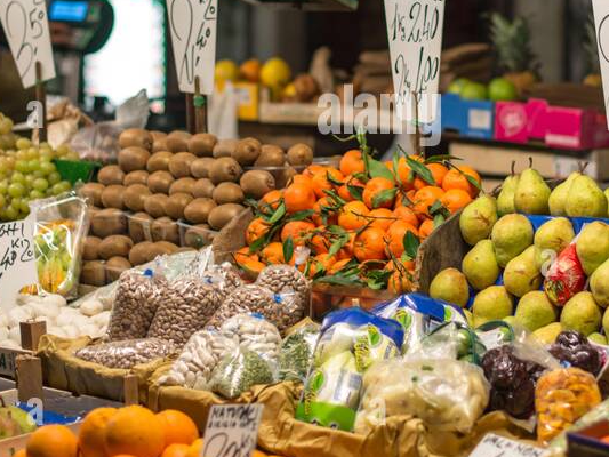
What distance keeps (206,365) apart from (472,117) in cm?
340

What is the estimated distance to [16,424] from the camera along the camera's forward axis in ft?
11.2

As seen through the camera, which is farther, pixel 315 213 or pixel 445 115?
pixel 445 115

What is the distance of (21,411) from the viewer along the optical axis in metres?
3.48

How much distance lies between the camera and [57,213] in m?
4.80

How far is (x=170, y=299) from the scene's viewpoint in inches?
153

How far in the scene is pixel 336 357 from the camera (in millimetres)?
3343

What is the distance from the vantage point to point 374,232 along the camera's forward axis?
13.2 feet

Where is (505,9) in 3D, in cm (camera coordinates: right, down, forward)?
(167, -181, 1140)

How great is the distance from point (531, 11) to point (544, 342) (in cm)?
613

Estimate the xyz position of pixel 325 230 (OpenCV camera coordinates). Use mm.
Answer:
(62, 5, 4167)

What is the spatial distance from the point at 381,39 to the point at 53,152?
611cm

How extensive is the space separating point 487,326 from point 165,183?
1.66 m

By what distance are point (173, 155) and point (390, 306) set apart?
5.00 feet

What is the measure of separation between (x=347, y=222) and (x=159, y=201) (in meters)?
0.86

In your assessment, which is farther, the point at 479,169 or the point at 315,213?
the point at 479,169

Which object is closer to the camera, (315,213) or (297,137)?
(315,213)

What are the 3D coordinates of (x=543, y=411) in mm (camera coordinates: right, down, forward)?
(526, 403, 3059)

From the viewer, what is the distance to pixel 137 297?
3.90 meters

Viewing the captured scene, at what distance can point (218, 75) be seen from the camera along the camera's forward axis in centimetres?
737

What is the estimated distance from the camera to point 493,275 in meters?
3.78
